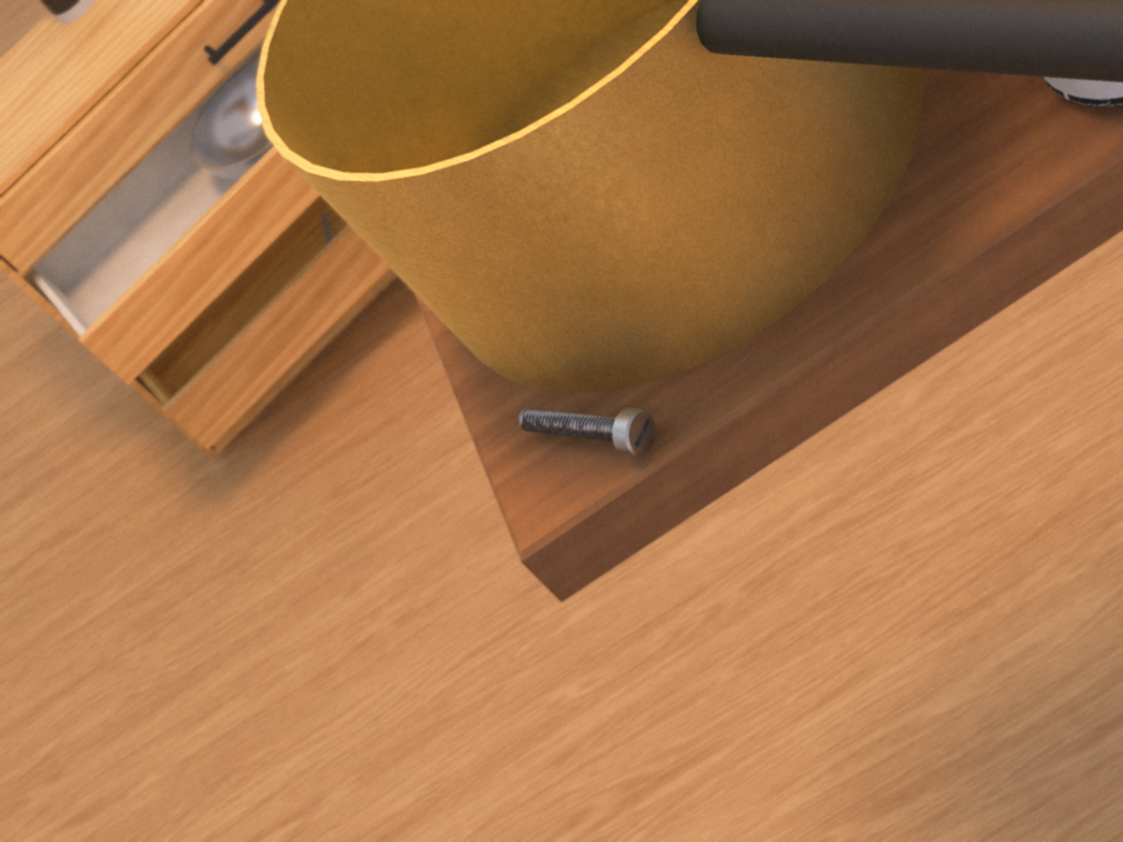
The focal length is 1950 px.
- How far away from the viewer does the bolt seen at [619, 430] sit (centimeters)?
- I'd estimate 62cm.
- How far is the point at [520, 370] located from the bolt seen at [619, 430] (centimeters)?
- About 6cm apart.
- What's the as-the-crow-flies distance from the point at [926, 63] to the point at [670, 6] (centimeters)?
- About 29cm, straight-line.
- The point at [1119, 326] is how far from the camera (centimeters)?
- Roughly 179cm from the viewpoint.
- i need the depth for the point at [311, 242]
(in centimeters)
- 239cm from the camera.
